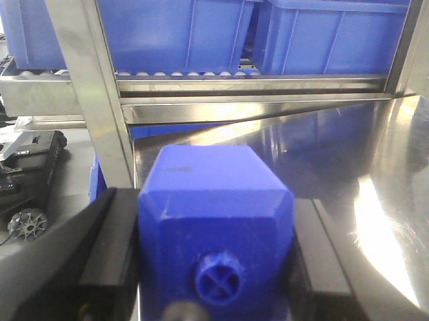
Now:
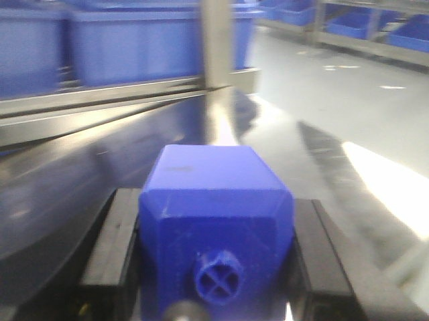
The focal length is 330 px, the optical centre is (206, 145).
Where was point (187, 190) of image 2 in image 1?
moved
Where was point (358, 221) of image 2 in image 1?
out of view
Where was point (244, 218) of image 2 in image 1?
moved
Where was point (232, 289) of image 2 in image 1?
moved
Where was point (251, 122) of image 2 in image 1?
out of view
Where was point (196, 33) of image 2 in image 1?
[397, 28]
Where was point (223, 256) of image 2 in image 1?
moved
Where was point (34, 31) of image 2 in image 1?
[231, 11]
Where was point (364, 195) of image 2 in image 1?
out of view
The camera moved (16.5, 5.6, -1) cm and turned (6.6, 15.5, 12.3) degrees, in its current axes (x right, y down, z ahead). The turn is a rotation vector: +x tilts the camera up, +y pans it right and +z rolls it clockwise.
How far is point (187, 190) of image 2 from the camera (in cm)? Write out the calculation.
Same point in image 1: it moved, so can't triangulate
Depth ≈ 8.7 cm
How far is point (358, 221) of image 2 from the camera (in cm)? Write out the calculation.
Same point in image 1: out of view, so can't triangulate
Depth ≈ 40.9 cm
